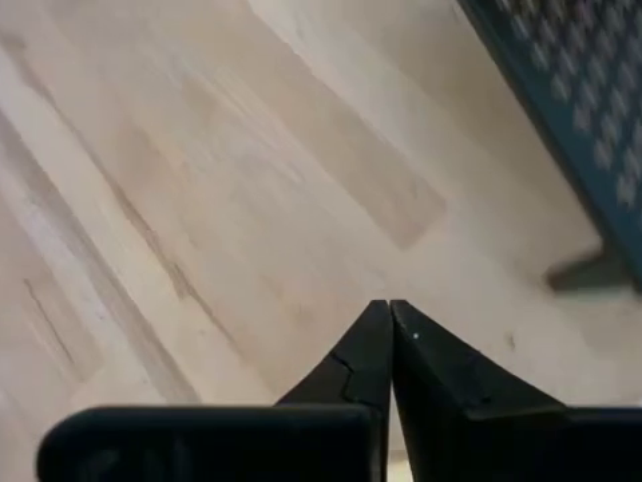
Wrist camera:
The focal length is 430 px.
relative depth the point at (52,193) wrt the point at (337,99): 2.2 inches
front-most of the point at (425,449), the point at (195,233): The point at (425,449)
the point at (273,354) camera range: 12.7 inches
the point at (113,75) depth from viewpoint: 15.9 inches
lens-to-point at (48,405) distance: 14.4 inches
